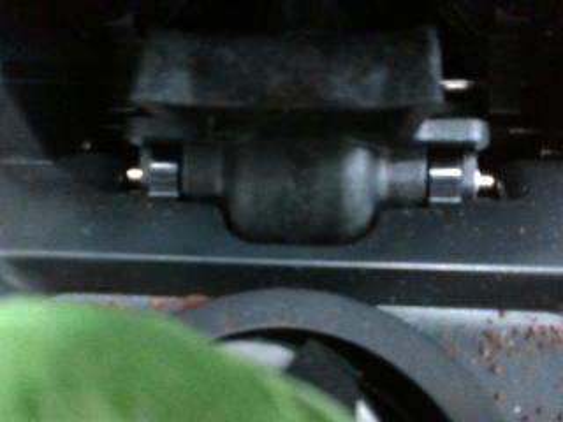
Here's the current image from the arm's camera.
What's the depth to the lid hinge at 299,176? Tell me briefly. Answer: Estimated at 7.7 cm.
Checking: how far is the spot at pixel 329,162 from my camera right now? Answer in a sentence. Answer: Its depth is about 7.6 cm.
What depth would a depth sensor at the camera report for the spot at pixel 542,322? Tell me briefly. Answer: Depth: 7.8 cm.
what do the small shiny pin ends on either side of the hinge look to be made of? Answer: Shiny metal
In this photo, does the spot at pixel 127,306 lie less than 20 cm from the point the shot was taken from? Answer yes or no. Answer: yes
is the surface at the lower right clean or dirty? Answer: It's dirty, with small reddish-brown bits scattered over it.
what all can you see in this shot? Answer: A black hinge mechanism with shiny pins, a dark round ring, a blurry green object and scattered brown crumbs.
